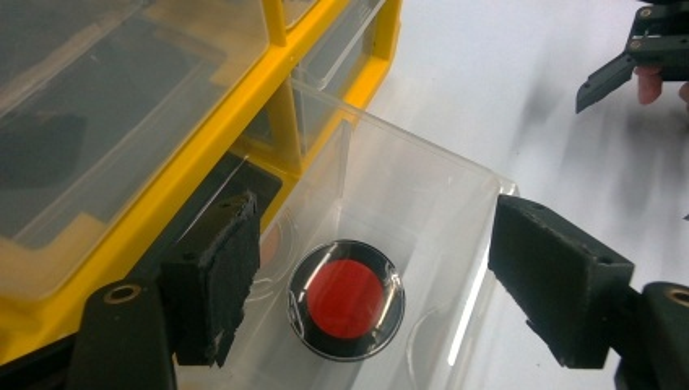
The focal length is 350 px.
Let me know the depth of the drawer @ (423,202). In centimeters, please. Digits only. 25
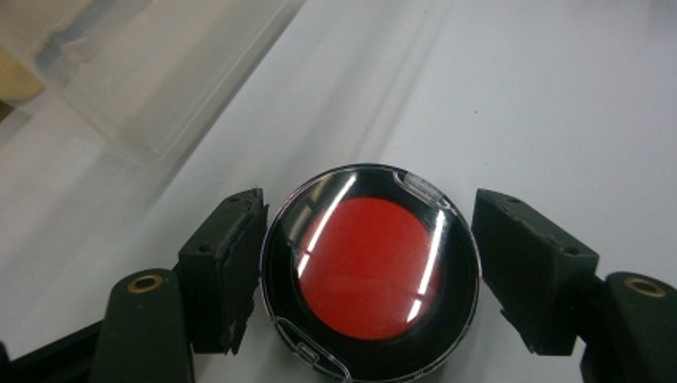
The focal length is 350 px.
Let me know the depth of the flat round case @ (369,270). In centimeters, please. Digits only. 8
